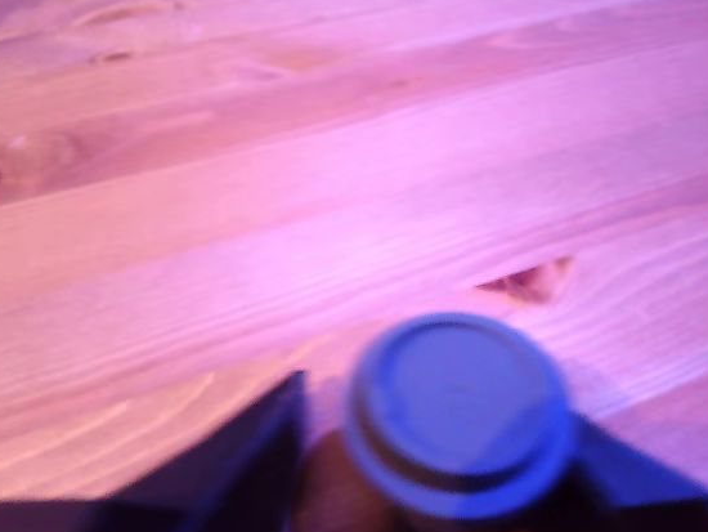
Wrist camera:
Estimate the distance between the camera and the spot at pixel (573, 457). Round it.
Answer: About 0.09 m
Estimate the distance between the camera and the capsule @ (457, 415). Round it.
Answer: About 0.09 m
Estimate the distance between the camera and the table @ (348, 201). Round it.
Answer: About 0.19 m
Estimate the distance between the camera and the spot at pixel (259, 392). Round it.
Answer: About 0.14 m
Estimate the distance between the camera and the spot at pixel (672, 70). Round it.
Answer: About 0.23 m
Estimate the distance between the camera and the spot at pixel (67, 477). Round it.
Answer: About 0.13 m
